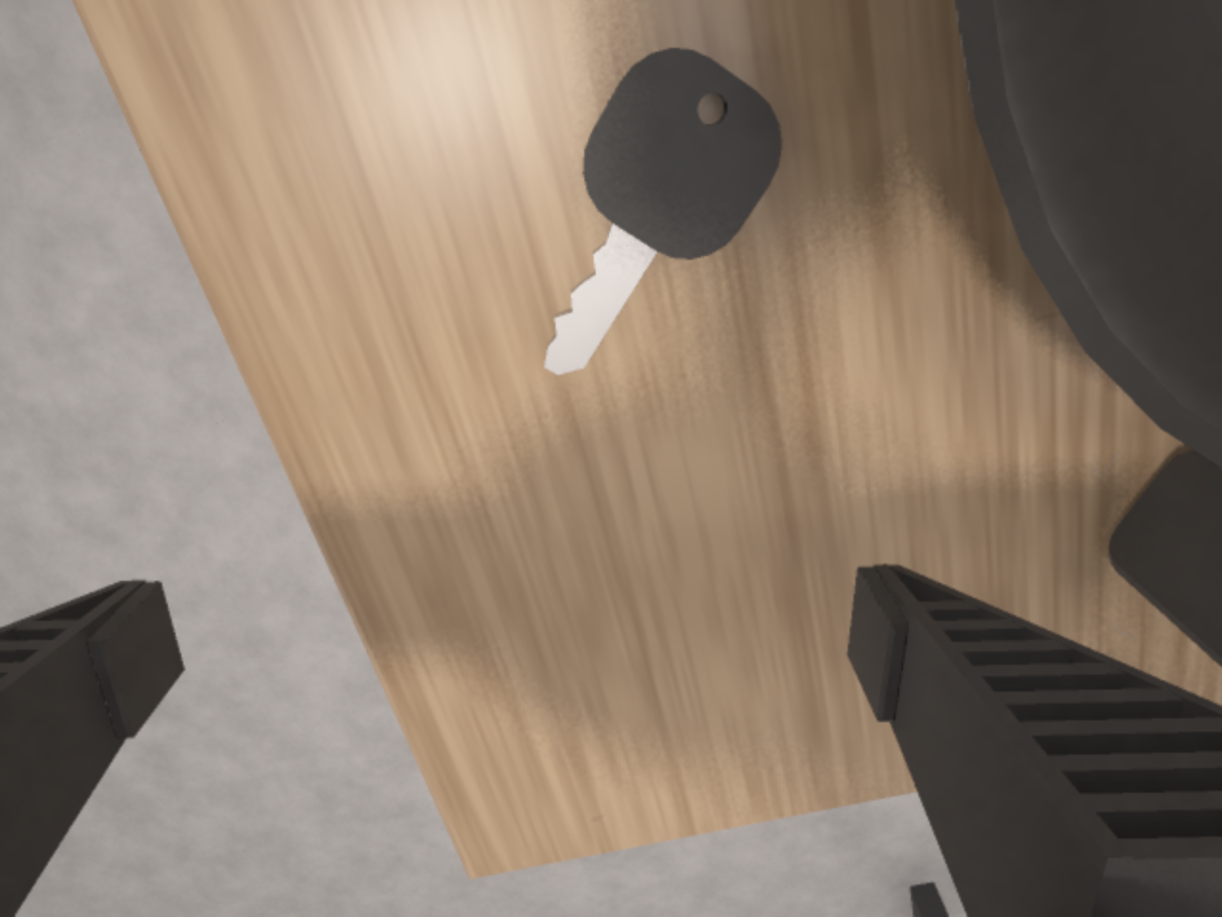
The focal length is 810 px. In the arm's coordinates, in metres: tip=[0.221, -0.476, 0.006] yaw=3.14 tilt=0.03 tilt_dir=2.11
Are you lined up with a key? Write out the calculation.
Key: pixel (665, 182)
Going straight down, the gripper lands at: (525, 529)
Gap right in the picture ≈ 0.023 m
Gap up in the picture ≈ 0.056 m
Picture right, in the arm's axes = (cos(yaw), sin(yaw)) = (cos(3.14), sin(3.14)) = (-1.000, 0.002)
Picture up, in the arm's axes = (-sin(yaw), cos(yaw)) = (-0.002, -1.000)
Move = gap right * picture right + gap up * picture up = 0.023 * (-1.000, 0.002) + 0.056 * (-0.002, -1.000) = (-0.023, -0.056) m
Target = tip + move = (0.221, -0.476) + (-0.023, -0.056) = (0.198, -0.532) m
Length of the move = sqrt((-0.023)^2 + (-0.056)^2) = 0.061 m
Lined up (within 0.02 m)? 0.061 >= 0.02, so no
